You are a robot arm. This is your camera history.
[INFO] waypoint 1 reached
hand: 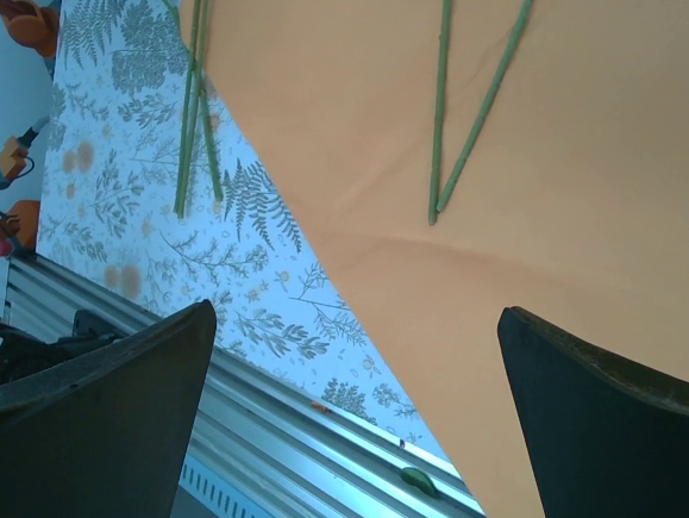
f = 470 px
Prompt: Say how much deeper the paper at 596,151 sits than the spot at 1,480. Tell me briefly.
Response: About 20.7 centimetres.

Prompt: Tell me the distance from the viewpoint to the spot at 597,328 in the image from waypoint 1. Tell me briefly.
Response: The spot at 597,328 in the image from waypoint 1 sits about 27.4 centimetres away.

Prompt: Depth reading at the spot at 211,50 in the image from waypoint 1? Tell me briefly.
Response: Roughly 45.8 centimetres.

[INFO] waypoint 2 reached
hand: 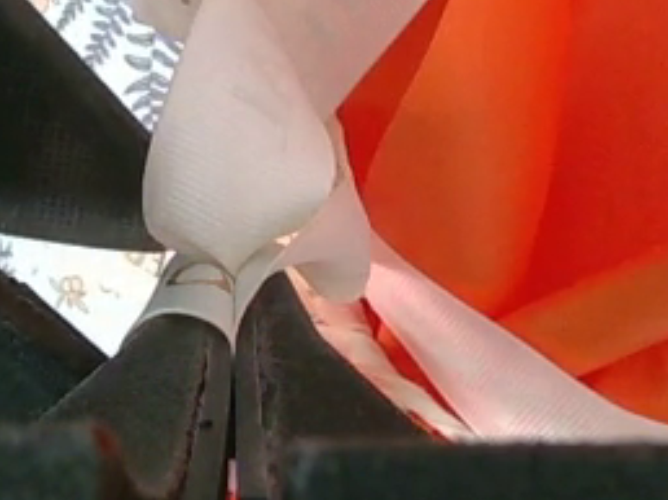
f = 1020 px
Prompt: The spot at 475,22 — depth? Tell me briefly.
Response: The depth is 16.7 centimetres.

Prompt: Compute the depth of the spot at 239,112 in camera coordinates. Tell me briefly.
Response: It's 13.2 centimetres away.

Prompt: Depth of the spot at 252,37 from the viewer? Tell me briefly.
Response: I'd estimate 13.9 centimetres.

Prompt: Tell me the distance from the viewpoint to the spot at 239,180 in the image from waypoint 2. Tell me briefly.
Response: Its depth is about 13.0 centimetres.

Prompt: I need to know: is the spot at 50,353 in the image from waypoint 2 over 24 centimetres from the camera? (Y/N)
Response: N

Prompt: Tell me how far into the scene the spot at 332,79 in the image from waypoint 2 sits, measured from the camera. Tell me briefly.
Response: Estimated at 16.7 centimetres.

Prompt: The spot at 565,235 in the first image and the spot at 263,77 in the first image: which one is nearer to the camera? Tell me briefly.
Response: The spot at 565,235 in the first image is the nearer one.

